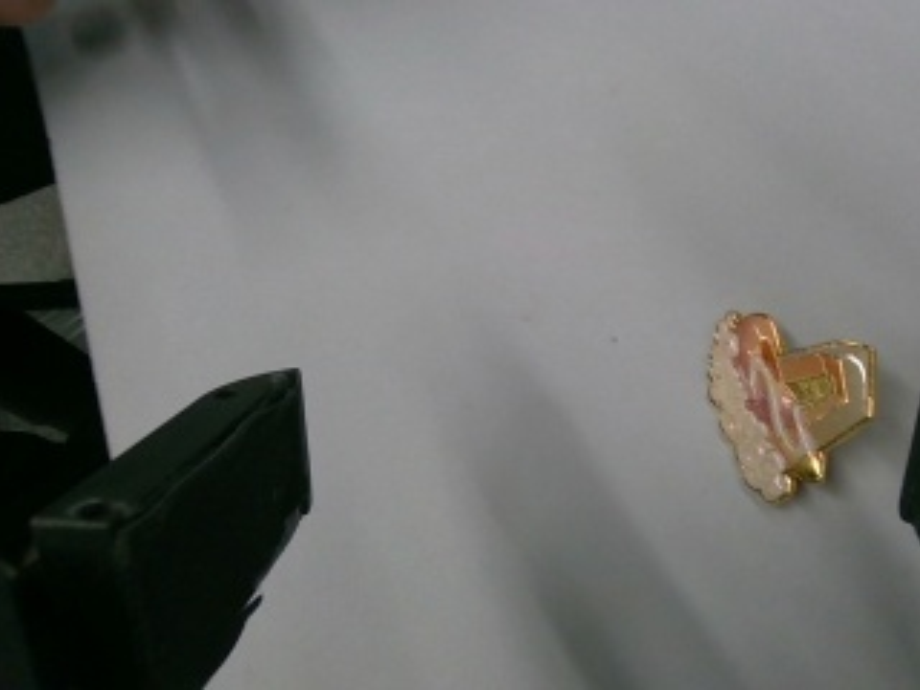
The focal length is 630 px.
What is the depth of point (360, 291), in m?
0.170
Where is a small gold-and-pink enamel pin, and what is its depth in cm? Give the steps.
Location: (792, 395)
Edge pixels: (712, 391), (852, 434)
Span in pixels = √((852 - 712)² + (434 - 391)²) = 146 px
Actual span ≈ 2.8 cm
Depth = focal length × actual span / span in pixels = 630 × 2.8 / 146 = 12.1 cm
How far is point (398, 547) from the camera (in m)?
0.138
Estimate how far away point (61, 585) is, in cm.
4.9
